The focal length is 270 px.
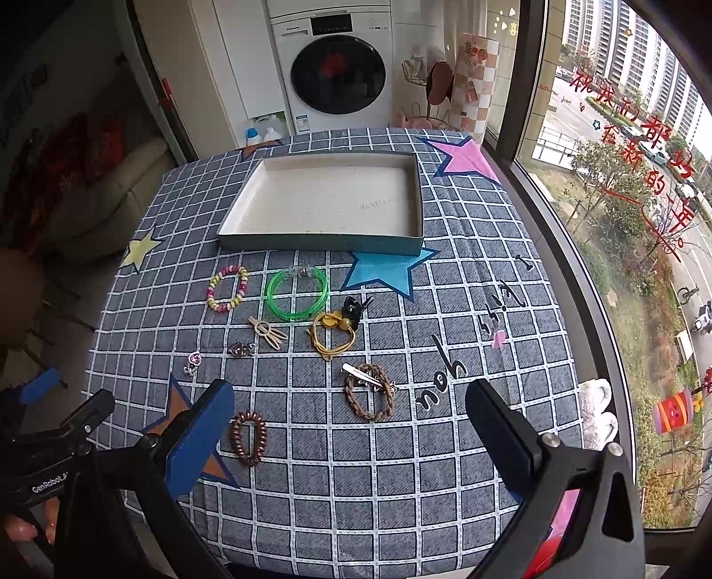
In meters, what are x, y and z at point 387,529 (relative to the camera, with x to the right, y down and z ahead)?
(0.039, 0.225, 0.204)

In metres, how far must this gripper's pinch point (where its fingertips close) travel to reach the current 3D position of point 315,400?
0.162

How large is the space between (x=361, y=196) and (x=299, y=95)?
125.8cm

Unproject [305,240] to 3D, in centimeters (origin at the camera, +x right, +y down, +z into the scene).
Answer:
(-5.6, -8.4, 34.9)

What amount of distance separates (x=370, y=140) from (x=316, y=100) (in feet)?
3.441

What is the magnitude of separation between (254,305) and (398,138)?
0.454 m

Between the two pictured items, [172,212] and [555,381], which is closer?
[555,381]

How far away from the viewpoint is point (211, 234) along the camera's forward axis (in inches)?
16.21

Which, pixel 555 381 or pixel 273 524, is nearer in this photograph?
pixel 273 524

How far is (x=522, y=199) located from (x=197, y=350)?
1.288 m

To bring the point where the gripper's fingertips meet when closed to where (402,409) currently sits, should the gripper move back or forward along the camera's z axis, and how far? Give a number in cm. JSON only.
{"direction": "forward", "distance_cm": 13.3}

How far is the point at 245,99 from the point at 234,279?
145.0cm

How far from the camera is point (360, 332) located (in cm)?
30.7

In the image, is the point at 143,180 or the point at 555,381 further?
the point at 143,180

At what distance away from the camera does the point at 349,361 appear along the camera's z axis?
291 millimetres

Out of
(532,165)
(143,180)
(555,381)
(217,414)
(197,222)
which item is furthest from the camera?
(532,165)

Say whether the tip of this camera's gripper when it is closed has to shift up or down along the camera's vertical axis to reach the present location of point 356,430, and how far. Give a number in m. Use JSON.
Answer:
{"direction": "down", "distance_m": 0.091}

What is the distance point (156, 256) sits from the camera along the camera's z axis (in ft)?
1.341

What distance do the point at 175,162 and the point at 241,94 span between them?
21.23 inches

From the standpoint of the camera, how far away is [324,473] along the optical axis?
237mm

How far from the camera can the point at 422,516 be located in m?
0.207

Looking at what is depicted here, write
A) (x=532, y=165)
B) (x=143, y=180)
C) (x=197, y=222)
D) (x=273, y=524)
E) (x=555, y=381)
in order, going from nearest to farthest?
1. (x=273, y=524)
2. (x=555, y=381)
3. (x=197, y=222)
4. (x=143, y=180)
5. (x=532, y=165)

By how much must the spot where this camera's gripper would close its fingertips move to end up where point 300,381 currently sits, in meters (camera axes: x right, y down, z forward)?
(-0.054, 0.046, 0.156)

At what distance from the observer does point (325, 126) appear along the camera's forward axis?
134.9 centimetres

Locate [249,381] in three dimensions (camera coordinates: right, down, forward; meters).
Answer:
(-0.113, 0.088, 0.290)

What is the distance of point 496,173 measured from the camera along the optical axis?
1.131 meters

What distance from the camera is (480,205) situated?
0.391 m
